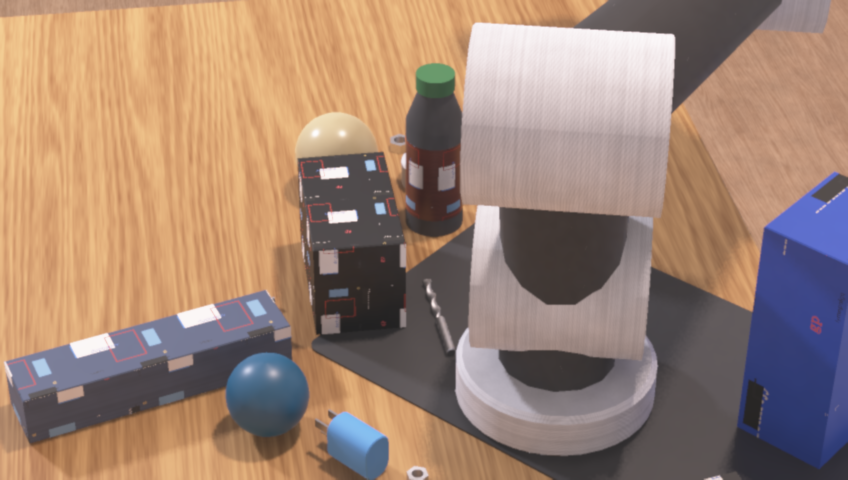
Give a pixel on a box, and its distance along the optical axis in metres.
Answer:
[352,243], 1.320 metres

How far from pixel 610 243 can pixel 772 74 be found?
2425mm

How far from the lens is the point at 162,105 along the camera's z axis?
63.78 inches

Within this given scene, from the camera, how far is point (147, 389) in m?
1.282

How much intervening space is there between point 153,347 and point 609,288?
0.323 m

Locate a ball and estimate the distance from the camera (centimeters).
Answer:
(267,394), 123.4 centimeters

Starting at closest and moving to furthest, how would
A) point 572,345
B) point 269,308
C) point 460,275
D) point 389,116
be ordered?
point 572,345
point 269,308
point 460,275
point 389,116

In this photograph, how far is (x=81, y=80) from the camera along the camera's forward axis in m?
1.654

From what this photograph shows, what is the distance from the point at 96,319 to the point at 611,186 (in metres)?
0.489

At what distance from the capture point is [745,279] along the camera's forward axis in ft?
4.654

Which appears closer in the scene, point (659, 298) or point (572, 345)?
point (572, 345)

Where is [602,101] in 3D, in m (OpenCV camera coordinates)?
(0.098, -0.076, 1.026)

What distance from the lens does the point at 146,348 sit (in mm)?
1287

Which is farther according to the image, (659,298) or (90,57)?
(90,57)

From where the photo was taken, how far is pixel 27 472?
48.82 inches

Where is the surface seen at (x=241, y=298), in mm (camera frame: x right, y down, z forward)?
(-131, 42, 1333)

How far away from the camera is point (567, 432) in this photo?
123.6 centimetres

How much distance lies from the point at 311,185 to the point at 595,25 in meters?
0.337

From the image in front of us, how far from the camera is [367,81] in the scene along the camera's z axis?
1.655 metres
